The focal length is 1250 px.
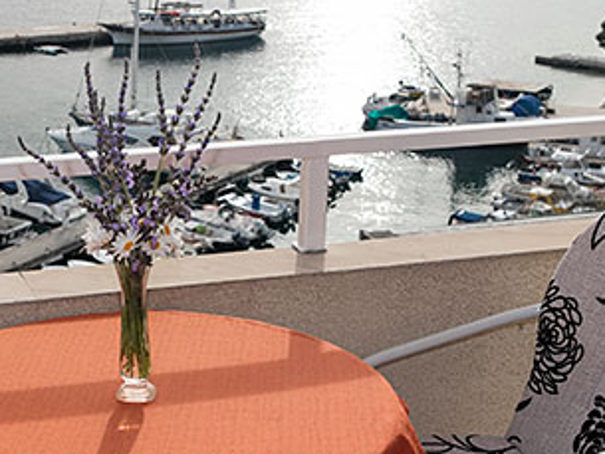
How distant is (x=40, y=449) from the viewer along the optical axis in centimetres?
149

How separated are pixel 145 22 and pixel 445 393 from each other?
575 inches

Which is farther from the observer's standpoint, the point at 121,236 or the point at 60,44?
the point at 60,44

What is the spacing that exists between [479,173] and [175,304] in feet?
5.09

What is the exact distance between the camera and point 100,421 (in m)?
1.58

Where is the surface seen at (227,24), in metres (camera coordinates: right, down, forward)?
(-1.14, -3.07, 18.80)

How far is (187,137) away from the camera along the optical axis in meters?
1.69

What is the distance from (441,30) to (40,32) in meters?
7.61

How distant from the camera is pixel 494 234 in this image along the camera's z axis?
92.4 inches

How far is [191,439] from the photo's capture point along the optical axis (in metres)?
1.54

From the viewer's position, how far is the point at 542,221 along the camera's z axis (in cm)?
241

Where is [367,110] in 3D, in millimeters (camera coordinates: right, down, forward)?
(911, -1654, 17749)

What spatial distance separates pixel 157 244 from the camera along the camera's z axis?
1.58 m

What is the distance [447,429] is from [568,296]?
1.30 feet

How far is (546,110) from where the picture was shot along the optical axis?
14571mm

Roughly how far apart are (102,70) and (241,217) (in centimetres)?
1549

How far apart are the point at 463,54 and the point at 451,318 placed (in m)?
18.7

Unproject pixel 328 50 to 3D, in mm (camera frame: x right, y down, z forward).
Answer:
(406, -2841, 20140)

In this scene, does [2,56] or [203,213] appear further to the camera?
[2,56]

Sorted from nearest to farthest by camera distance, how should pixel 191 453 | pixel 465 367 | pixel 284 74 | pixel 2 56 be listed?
pixel 191 453 < pixel 465 367 < pixel 2 56 < pixel 284 74

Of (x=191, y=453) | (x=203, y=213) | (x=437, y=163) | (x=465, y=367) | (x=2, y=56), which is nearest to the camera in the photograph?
(x=191, y=453)

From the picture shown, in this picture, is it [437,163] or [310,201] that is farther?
[437,163]

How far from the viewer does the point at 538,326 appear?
84.0 inches
